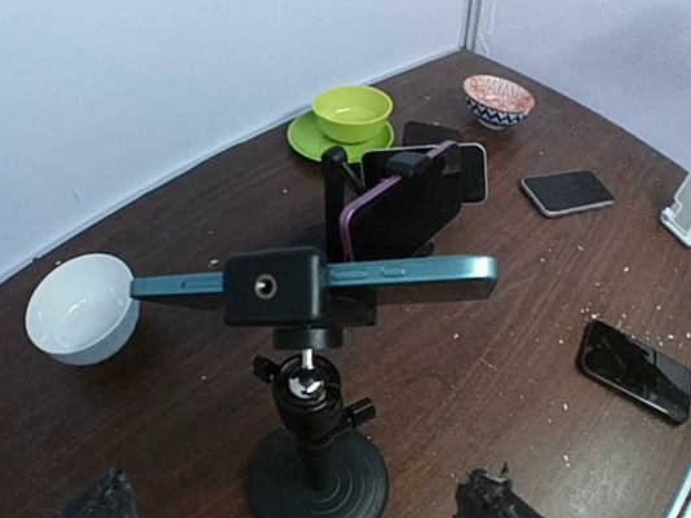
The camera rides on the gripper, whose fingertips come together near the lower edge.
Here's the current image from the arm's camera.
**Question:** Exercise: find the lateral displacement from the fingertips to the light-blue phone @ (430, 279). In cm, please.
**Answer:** right: 4.2

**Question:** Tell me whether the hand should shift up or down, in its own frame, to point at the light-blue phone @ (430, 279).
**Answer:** up

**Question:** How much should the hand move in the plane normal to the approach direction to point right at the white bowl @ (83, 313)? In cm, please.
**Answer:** left: 22.3, down: 12.4

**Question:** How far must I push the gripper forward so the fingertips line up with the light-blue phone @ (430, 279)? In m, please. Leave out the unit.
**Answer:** 0.058

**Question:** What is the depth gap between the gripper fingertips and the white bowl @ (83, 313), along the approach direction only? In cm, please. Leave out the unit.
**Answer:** 30.1

